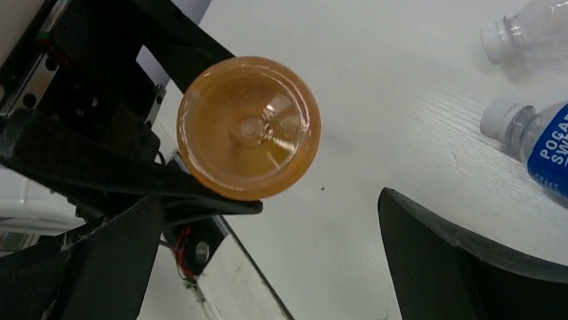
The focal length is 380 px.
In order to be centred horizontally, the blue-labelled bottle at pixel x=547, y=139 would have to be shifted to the left.
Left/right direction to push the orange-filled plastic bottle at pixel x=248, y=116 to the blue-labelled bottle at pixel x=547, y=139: right.
